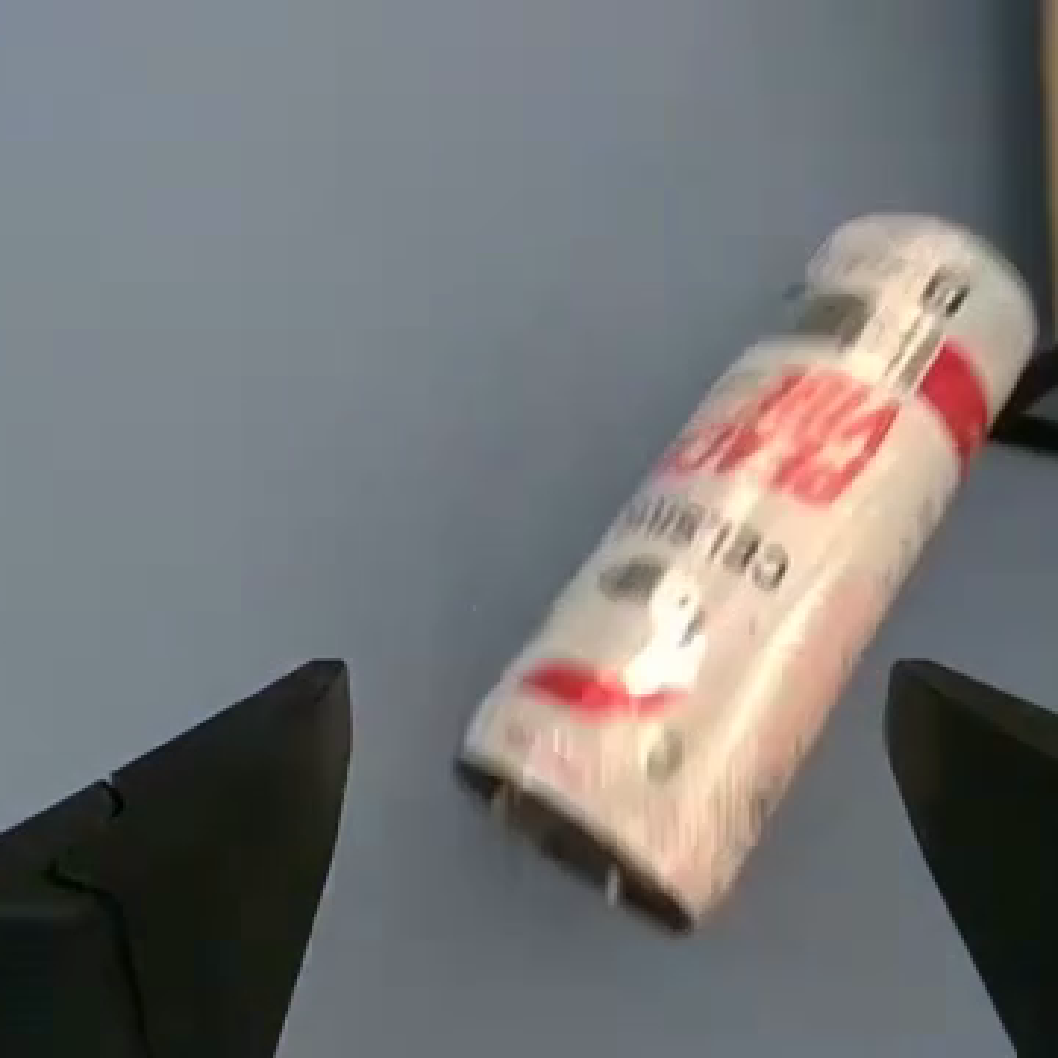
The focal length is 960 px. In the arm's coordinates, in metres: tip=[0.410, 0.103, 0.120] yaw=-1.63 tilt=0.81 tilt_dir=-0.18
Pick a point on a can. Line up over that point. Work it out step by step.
Can: at (609, 853)
Where the gripper would land: (550, 798)
Offset right in the picture ≈ 0.012 m
Offset up in the picture ≈ -0.008 m
Picture right, in the arm's axes = (cos(yaw), sin(yaw)) = (cos(-1.63), sin(-1.63)) = (-0.059, -0.998)
Picture up, in the arm's axes = (-sin(yaw), cos(yaw)) = (0.998, -0.059)
Move = offset right * picture right + offset up * picture up = 0.012 * (-0.059, -0.998) + (-0.008) * (0.998, -0.059) = (-0.009, -0.012) m
Target = tip + move = (0.410, 0.103) + (-0.009, -0.012) = (0.401, 0.091) m
Length of the move = sqrt((-0.009)^2 + (-0.012)^2) = 0.015 m
Already lined up (within 0.02 m)? 0.015 < 0.02, so yes
